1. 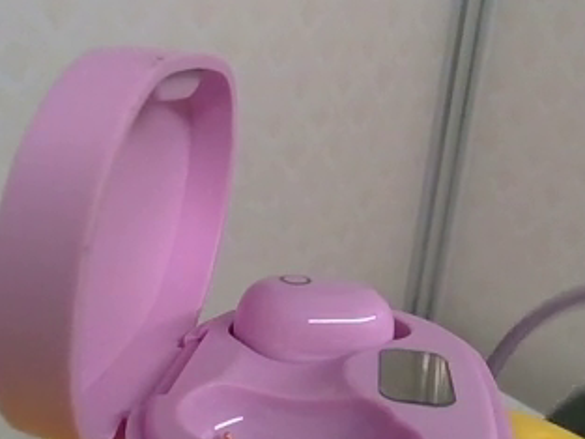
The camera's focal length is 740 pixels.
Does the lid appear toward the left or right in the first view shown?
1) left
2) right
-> 1
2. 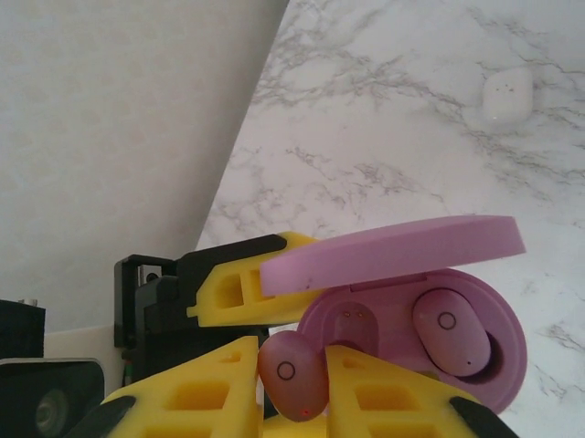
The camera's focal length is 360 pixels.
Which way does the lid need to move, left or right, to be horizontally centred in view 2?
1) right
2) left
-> 2
